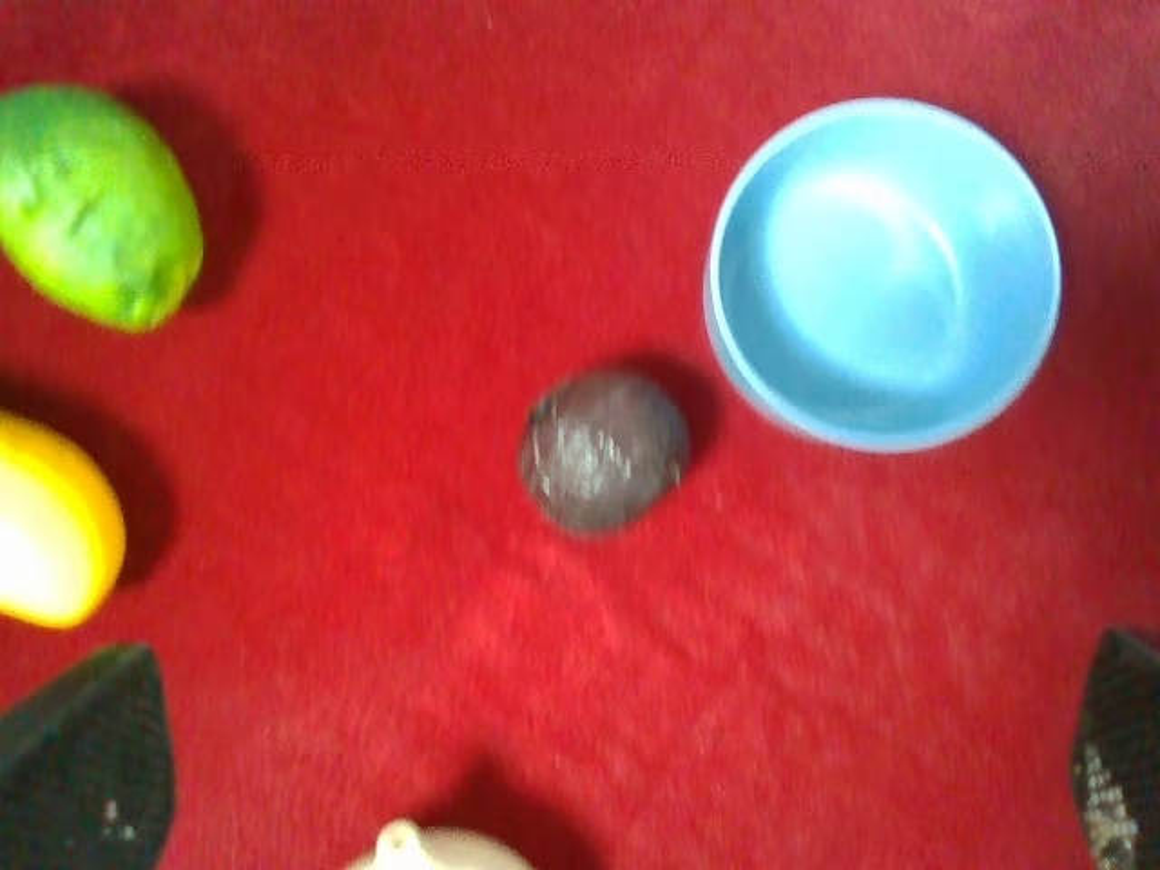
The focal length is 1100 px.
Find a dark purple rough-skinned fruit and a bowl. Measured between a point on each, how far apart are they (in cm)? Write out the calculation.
Dark purple rough-skinned fruit: pixel (606, 435), depth: about 35.7 cm
Bowl: pixel (883, 267), depth: about 41.3 cm
Offset across the image: about 12.2 cm
Depth offset = 41.3 - 35.7 = 5.6 cm
Distance = sqrt(offset across the image^2 + depth offset^2) = sqrt(12.2^2 + 5.6^2) = 13.4 cm
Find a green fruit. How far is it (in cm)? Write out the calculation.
Location: (98, 209)
Opposite edges: (101, 95), (101, 323)
Size in the image = 323 - 95 = 228 px
Actual size: about 7.4 cm
Distance = focal length * actual size / size in the image = 1100 * 7.4 / 228 = 35.7 cm
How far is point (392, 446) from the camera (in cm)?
40.7
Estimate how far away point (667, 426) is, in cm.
36.7
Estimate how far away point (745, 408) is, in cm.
41.2
